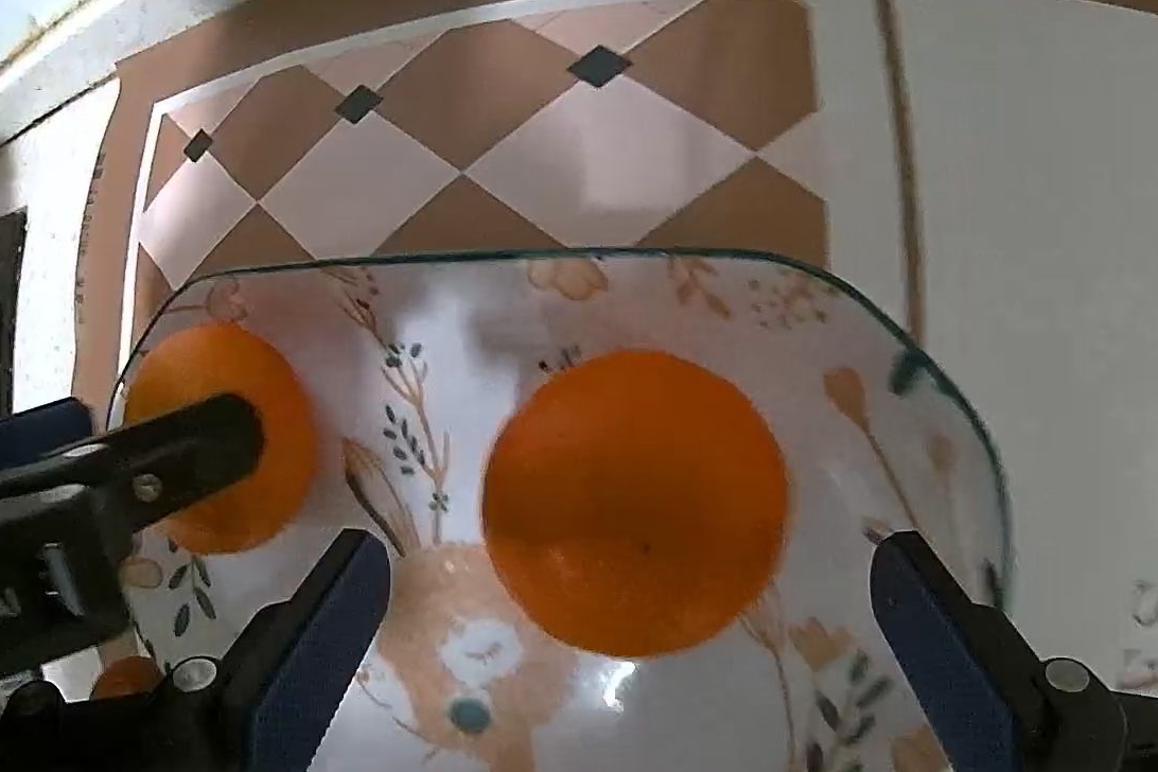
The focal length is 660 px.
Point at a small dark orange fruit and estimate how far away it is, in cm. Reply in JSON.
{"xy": [634, 487], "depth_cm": 11.1}
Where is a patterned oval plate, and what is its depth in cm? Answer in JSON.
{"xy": [735, 754], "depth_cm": 14.8}
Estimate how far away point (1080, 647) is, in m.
0.14
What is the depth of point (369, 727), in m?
0.17
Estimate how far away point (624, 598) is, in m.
0.11
